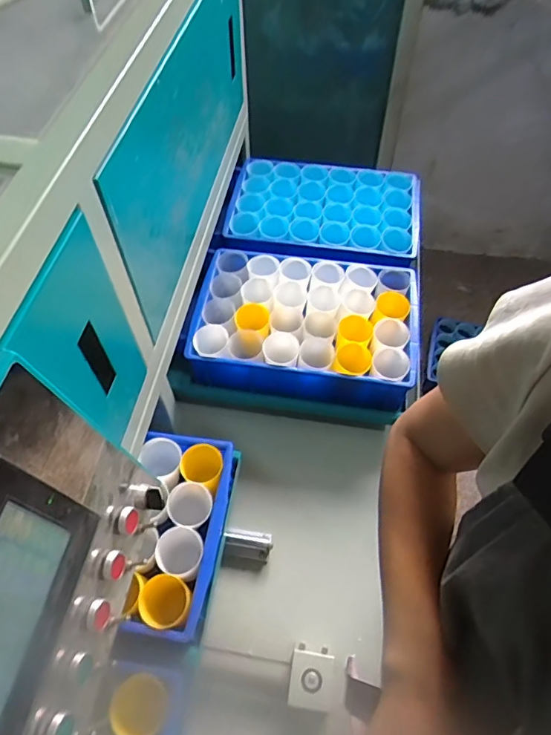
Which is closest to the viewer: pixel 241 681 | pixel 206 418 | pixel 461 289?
pixel 241 681

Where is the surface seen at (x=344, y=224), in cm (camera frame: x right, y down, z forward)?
(14.9, -30.9, 103.2)

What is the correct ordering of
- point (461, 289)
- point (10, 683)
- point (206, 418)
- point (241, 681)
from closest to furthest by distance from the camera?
point (10, 683) → point (241, 681) → point (206, 418) → point (461, 289)

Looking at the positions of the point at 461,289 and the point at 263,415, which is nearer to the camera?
the point at 263,415

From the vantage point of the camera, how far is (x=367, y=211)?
3.475ft

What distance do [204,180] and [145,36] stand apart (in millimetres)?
333

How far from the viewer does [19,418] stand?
37.5 cm

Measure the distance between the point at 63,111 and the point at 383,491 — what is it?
0.477 meters

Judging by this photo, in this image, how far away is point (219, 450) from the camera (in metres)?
0.740

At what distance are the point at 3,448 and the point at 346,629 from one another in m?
0.619

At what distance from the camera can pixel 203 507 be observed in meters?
0.762

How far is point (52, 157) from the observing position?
442 mm

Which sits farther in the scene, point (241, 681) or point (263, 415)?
point (263, 415)

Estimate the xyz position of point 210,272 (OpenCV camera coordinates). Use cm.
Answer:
(-13.0, -18.9, 95.5)

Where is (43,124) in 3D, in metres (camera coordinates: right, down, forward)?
(-0.225, -0.236, 0.463)

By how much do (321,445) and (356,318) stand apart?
256mm

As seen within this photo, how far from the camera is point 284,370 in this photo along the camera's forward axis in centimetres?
82.7

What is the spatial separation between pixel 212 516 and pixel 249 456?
216 millimetres

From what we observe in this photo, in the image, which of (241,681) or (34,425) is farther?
(241,681)

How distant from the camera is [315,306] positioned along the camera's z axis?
90.3 cm

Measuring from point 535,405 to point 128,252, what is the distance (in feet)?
1.592

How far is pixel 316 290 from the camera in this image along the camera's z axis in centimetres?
91.9

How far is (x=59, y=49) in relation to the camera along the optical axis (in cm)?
55.7
